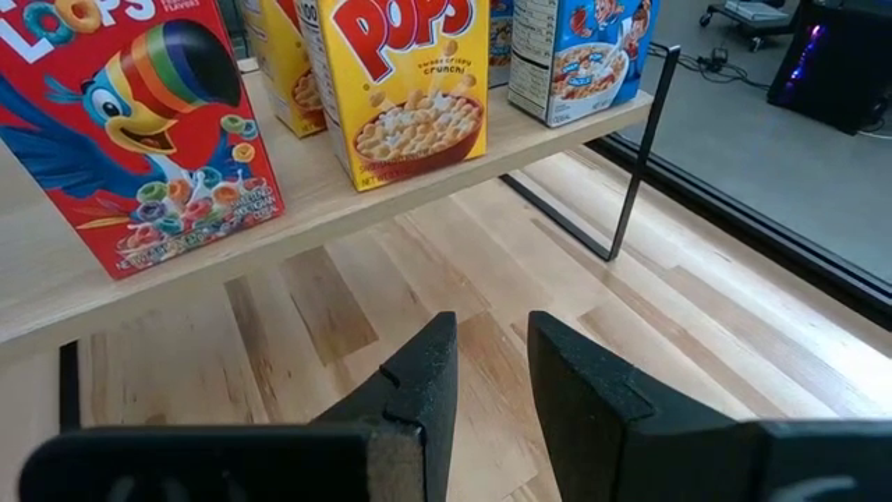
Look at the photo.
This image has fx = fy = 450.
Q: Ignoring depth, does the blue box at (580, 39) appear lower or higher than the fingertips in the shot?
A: higher
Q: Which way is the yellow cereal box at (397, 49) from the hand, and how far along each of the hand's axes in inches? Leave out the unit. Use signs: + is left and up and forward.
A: (+1.3, +2.7, +4.2)
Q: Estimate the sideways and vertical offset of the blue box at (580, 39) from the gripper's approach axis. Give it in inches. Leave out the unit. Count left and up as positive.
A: (-2.2, +3.0)
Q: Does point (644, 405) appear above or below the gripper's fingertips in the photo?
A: below
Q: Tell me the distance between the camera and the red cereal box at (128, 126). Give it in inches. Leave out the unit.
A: 6.0
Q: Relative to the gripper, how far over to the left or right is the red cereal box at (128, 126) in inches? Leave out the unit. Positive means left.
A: +4.8
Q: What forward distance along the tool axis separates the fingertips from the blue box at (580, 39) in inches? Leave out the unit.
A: 6.4
